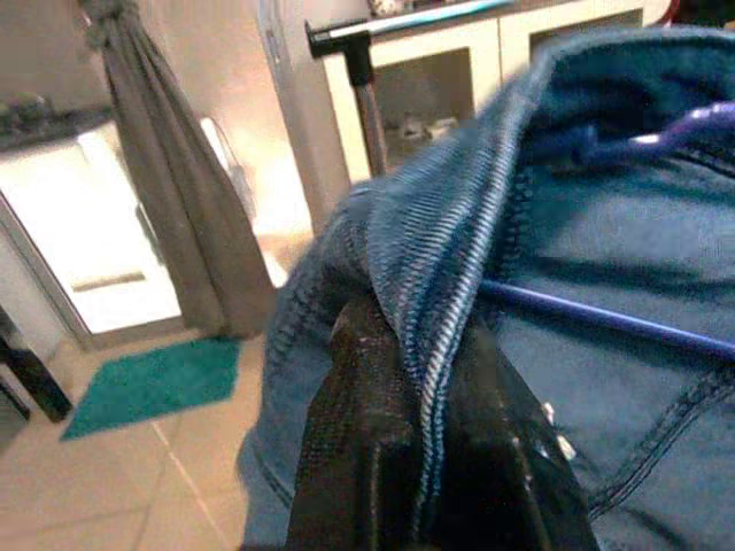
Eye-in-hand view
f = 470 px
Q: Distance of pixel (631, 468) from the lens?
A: 108 millimeters.
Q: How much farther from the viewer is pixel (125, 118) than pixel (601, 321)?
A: 995 millimeters.
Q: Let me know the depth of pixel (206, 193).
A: 1203 millimeters.
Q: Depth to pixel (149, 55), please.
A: 1075 millimeters.
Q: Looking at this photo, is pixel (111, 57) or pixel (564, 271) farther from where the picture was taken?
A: Pixel (111, 57).
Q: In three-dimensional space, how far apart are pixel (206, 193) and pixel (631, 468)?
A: 1227 millimeters.
